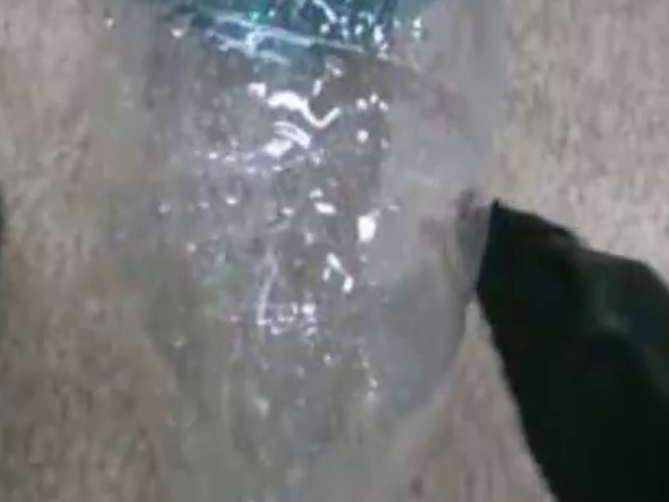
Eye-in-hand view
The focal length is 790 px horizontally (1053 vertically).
Point (62, 49) lies at roughly one hundred forty-five millimetres from the camera.
The camera depth at point (497, 493) is one hundred fifty millimetres.
The depth of point (189, 210) is ninety-nine millimetres.
Of the two, point (554, 210) and point (580, 428), the farther is point (554, 210).
Point (146, 379) appears at a camera distance of one hundred thirty-three millimetres.
The distance from the camera to point (608, 7) is one hundred ninety-three millimetres.
Taking depth into account, point (554, 210) and point (189, 210) are ninety-five millimetres apart.
